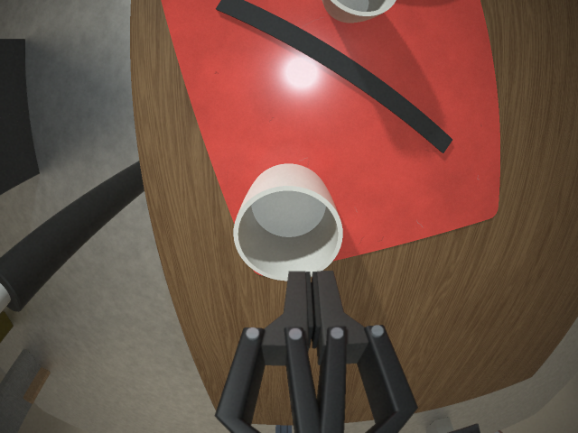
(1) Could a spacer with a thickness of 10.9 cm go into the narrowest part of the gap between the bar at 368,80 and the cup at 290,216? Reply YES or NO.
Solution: NO
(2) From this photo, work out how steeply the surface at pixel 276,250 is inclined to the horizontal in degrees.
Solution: 88 degrees
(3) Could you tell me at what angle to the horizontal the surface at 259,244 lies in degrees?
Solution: 88 degrees
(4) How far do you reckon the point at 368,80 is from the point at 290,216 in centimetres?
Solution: 12.1 cm
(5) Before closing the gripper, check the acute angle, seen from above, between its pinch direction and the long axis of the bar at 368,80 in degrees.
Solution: 30 degrees
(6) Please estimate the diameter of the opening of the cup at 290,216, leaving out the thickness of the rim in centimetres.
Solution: 6.3 cm
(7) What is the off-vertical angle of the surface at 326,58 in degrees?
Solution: 89 degrees
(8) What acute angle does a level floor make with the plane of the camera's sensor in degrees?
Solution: 26 degrees
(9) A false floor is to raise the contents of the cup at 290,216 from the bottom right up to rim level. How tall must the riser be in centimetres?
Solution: 5.2 cm
